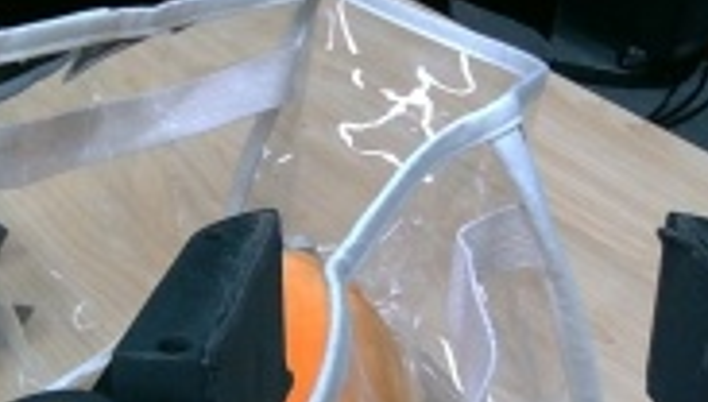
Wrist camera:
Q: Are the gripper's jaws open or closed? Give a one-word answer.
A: Open
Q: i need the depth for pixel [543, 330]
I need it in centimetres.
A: 29.6
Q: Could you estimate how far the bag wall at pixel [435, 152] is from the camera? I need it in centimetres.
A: 25.2
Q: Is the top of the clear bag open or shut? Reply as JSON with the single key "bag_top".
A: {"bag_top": "open"}
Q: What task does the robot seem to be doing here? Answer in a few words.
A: Handling an item in a clear bag
